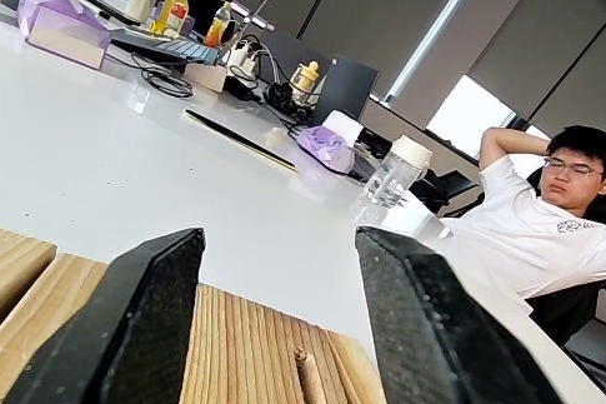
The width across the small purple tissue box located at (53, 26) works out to 6.9 cm.
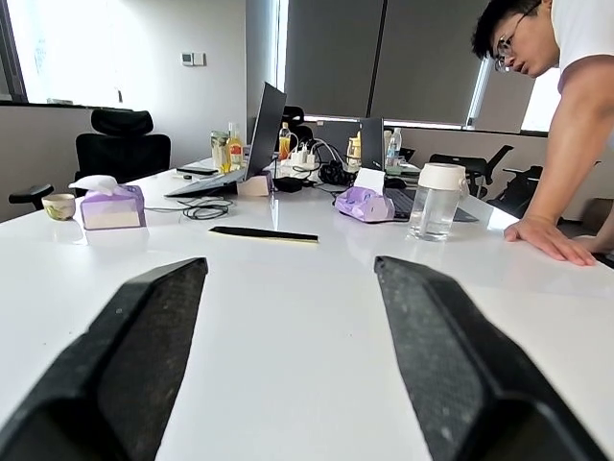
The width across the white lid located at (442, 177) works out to 4.9 cm.
